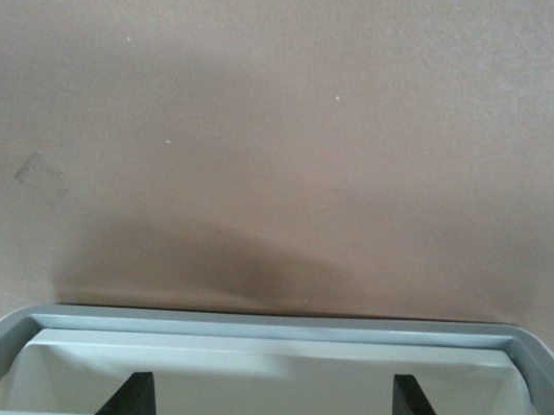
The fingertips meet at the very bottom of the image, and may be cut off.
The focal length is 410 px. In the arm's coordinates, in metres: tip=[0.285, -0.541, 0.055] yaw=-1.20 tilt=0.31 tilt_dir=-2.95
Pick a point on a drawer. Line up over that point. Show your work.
Drawer: at (275, 355)
Going straight down, the gripper lands at: (274, 396)
Gap right in the picture: about -0.004 m
Gap up in the picture: about -0.010 m (measured in the arm's xy plane; from this camera angle, the point appears above the landing spot)
Picture right, in the arm's axes = (cos(yaw), sin(yaw)) = (cos(-1.20), sin(-1.20)) = (0.362, -0.932)
Picture up, in the arm's axes = (-sin(yaw), cos(yaw)) = (0.932, 0.362)
Move = gap right * picture right + gap up * picture up = -0.004 * (0.362, -0.932) + (-0.010) * (0.932, 0.362) = (-0.011, 0.000) m
Goal = tip + move = (0.285, -0.541) + (-0.011, 0.000) = (0.274, -0.541) m
Distance to move = sqrt((-0.011)^2 + 0.000^2) = 0.011 m
Lined up before moving (within 0.02 m)? 0.011 < 0.02, so yes
